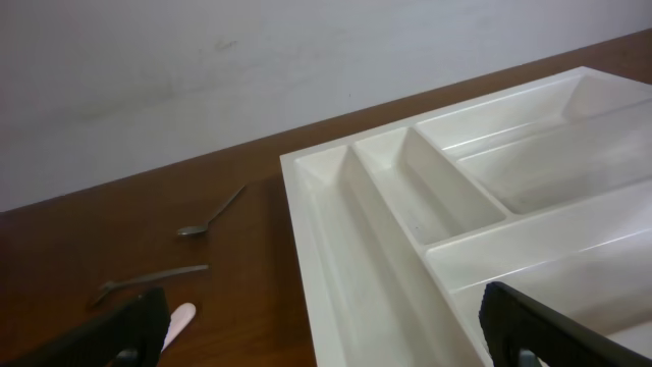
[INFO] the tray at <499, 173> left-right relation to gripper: Right.
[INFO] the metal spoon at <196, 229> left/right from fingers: Left by 168mm.
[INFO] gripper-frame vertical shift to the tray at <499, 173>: Down by 80mm.
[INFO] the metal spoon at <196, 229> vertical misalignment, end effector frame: Down by 165mm.
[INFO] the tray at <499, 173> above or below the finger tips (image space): Above.
